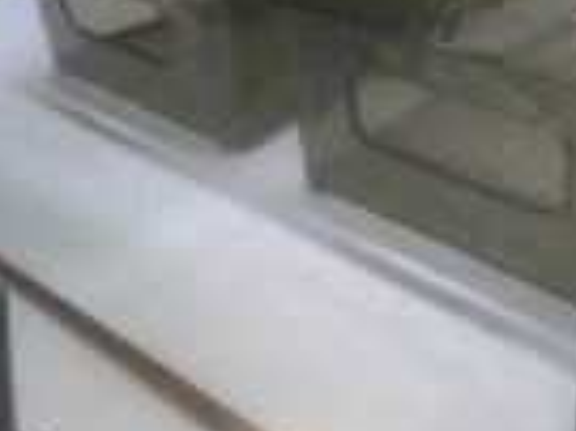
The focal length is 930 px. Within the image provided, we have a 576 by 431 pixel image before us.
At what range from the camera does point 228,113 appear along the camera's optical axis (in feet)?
1.261

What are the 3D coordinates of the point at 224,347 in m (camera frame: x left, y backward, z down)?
(0.021, -0.294, 0.042)

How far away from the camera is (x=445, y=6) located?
0.395 m

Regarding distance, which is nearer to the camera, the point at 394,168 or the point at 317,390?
the point at 317,390

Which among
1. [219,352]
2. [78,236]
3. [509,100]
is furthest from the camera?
[78,236]

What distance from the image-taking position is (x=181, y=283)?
0.325 m

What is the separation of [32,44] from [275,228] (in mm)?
242

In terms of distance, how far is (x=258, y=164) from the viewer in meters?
0.385

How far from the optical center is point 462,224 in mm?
312

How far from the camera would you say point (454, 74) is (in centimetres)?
28.1

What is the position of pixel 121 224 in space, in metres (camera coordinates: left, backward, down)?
(0.066, -0.359, 0.004)

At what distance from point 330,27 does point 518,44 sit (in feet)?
0.523

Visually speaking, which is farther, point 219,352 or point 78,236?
point 78,236

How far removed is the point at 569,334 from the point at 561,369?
0.048 feet

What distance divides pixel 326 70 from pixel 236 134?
0.076m

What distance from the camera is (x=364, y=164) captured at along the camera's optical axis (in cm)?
33.3

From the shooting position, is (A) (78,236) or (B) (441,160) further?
(A) (78,236)

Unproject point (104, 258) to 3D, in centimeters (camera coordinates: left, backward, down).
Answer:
(6.9, -34.2, 1.6)

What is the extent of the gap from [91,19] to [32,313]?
0.186 meters

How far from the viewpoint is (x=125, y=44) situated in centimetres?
41.8

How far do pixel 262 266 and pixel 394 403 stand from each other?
81 mm

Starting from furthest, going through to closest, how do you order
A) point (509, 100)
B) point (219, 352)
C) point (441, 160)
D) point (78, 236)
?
point (78, 236), point (441, 160), point (219, 352), point (509, 100)

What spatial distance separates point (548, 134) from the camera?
0.990ft
